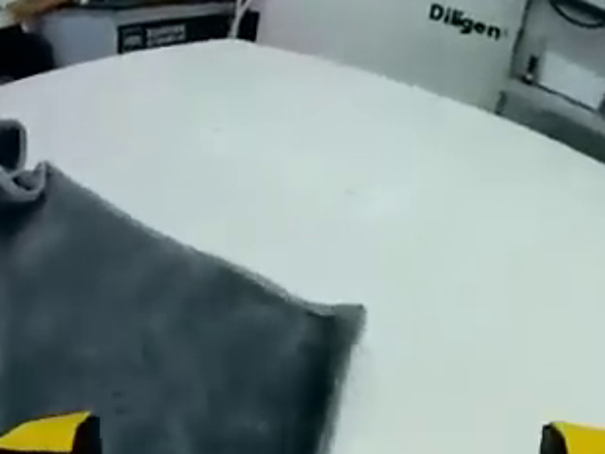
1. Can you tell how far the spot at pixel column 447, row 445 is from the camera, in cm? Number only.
18.7
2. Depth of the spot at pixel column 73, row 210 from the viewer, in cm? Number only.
30.7
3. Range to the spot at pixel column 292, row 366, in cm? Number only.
21.8
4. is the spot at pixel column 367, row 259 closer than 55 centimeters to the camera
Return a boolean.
true
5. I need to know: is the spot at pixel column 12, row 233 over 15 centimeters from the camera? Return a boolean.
true
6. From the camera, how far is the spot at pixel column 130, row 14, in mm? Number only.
1949
